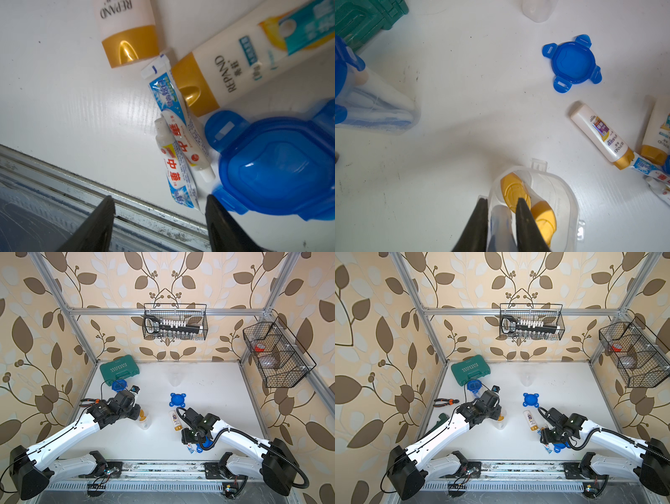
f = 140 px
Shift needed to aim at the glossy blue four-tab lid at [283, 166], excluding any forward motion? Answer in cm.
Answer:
Right 10.3 cm / up 0.7 cm.
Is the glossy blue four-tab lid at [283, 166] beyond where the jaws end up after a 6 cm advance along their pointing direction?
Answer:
No.
